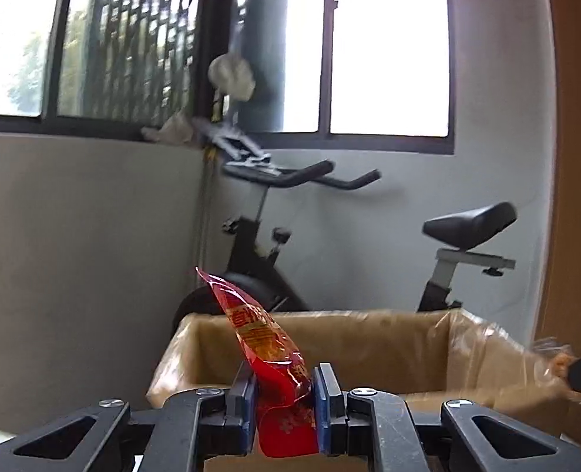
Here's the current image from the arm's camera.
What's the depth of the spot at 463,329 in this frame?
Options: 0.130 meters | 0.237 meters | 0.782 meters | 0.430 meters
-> 0.430 meters
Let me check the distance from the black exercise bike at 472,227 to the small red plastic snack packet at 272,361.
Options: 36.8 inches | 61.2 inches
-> 36.8 inches
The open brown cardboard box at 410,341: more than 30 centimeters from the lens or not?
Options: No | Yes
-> Yes
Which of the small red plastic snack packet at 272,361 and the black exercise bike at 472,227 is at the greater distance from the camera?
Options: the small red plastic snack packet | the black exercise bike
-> the black exercise bike
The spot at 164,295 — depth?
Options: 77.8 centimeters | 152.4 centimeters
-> 152.4 centimeters
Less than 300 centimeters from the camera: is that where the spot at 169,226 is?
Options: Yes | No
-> Yes
